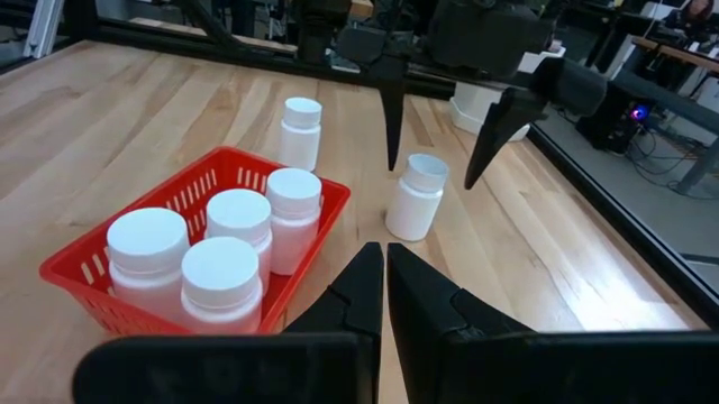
Input: Let's figure out how wide the cap near (220, 262) is. Give it in centimetres. Just the number.
Output: 3.4
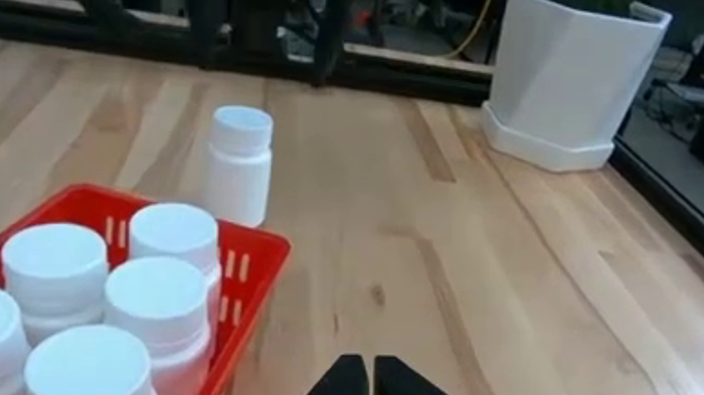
Input: Let's figure out how wide the white pot is. Give it in centimetres. Just the number.
Output: 12.4
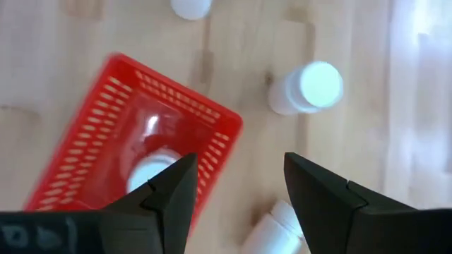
Input: Let's figure out how wide the white bottle near (308, 92) is. Give it in centimetres. Just the number.
Output: 3.8
